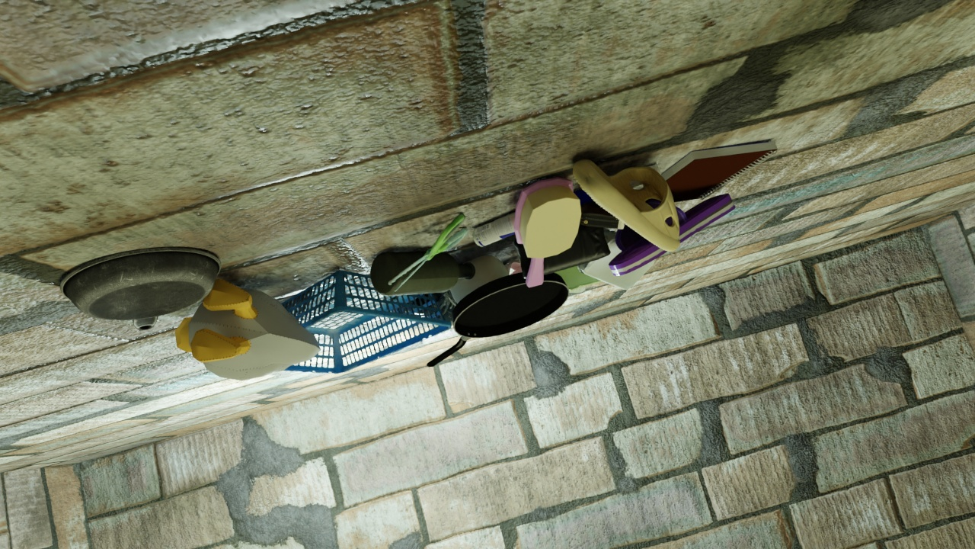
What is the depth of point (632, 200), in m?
0.958
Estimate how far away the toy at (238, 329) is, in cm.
110.4
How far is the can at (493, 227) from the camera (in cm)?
111.5
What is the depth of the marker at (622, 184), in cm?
107.5
